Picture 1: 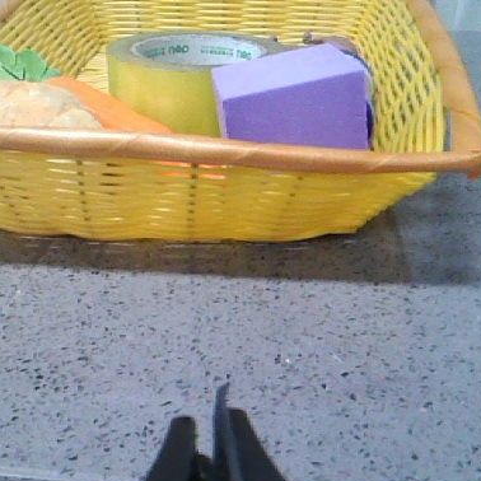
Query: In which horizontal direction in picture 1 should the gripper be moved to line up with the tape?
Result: left
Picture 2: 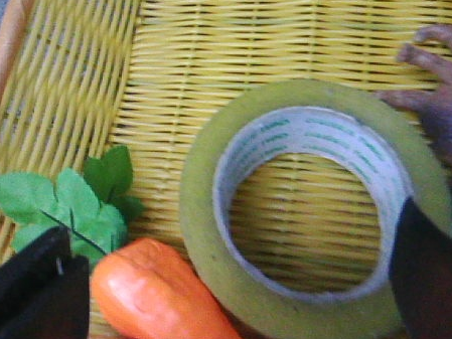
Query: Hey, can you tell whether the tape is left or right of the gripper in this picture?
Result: right
